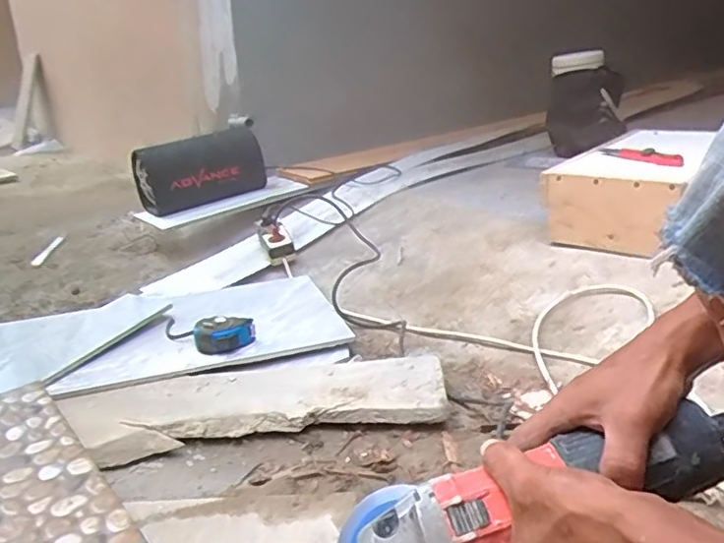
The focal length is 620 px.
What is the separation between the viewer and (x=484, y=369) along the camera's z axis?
868 mm

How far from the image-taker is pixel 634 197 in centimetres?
96.4

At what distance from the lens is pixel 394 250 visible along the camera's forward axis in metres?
1.227

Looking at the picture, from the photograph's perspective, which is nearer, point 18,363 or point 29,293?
point 18,363

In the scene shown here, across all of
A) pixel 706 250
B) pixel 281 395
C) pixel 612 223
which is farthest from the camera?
pixel 612 223

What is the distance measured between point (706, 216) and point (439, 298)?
32.03 inches

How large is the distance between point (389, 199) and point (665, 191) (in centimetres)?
67.7

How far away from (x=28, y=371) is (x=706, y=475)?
105.7cm

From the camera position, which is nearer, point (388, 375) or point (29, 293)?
point (388, 375)

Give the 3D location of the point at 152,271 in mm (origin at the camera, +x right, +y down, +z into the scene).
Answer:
(-463, 1, 1371)

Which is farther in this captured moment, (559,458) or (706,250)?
(559,458)

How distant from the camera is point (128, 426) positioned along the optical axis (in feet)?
2.476

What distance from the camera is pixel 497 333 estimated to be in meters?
0.929

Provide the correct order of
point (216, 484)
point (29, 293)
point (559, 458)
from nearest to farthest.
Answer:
point (559, 458), point (216, 484), point (29, 293)

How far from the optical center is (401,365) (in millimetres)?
857

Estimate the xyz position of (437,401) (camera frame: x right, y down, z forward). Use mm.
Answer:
(92, 159, 756)

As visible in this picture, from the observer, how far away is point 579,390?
0.419 m

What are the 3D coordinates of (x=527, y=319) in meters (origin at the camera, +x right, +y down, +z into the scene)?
(0.249, 0.072, 0.931)

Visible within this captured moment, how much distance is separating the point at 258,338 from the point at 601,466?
0.652 meters

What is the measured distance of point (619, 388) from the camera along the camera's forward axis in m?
0.398

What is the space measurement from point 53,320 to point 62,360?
73 mm

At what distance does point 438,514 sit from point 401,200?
1.126 metres

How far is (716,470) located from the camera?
0.393 metres
